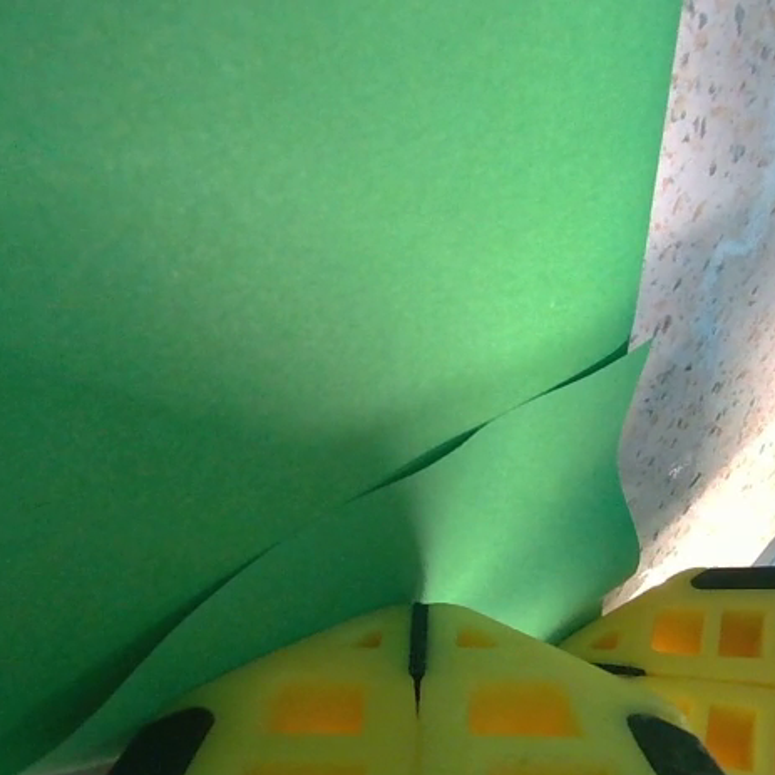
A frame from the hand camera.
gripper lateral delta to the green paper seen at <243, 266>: Left by 1.5 cm
